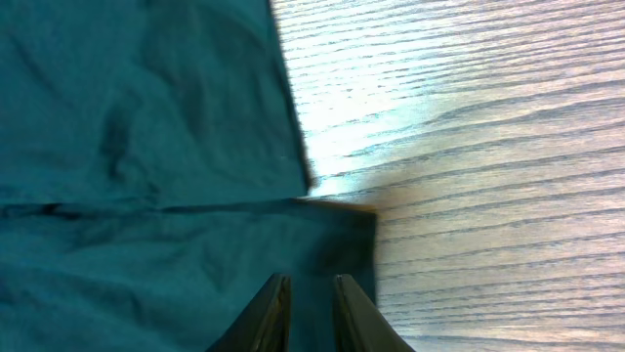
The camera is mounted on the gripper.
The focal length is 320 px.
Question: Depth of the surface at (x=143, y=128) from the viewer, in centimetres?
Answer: About 19 centimetres.

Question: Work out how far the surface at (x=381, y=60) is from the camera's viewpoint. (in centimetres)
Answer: Approximately 17 centimetres.

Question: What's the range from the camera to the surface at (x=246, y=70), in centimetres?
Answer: 18 centimetres from the camera.

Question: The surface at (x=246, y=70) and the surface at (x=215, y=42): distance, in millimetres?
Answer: About 25 millimetres apart.

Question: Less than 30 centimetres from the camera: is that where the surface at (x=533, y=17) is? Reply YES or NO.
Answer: YES

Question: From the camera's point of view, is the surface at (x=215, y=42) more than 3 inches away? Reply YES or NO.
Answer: YES

